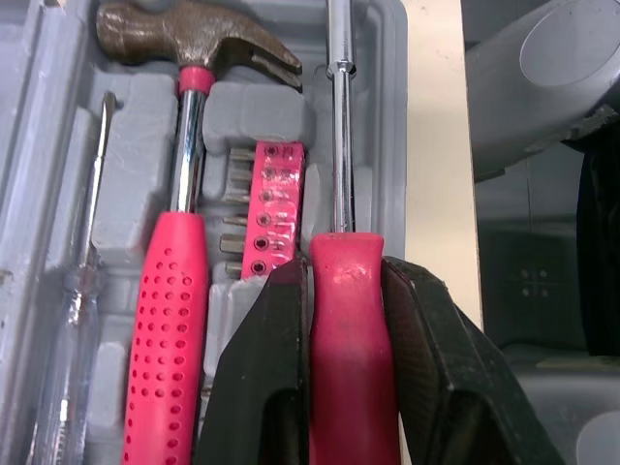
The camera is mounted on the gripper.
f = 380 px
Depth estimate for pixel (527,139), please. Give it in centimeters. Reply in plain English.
25.8 centimeters, roughly.
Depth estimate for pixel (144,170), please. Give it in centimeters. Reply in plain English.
12.2 centimeters, roughly.
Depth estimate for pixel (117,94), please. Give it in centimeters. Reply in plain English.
13.2 centimeters, roughly.
